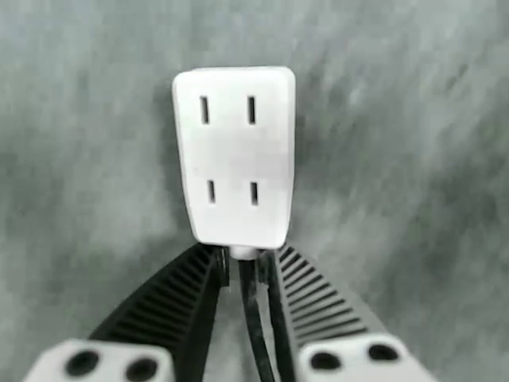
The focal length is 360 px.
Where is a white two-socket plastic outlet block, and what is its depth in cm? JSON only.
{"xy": [234, 111], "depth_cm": 9.4}
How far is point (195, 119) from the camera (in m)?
0.097
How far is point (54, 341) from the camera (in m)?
0.153
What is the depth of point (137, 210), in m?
0.125
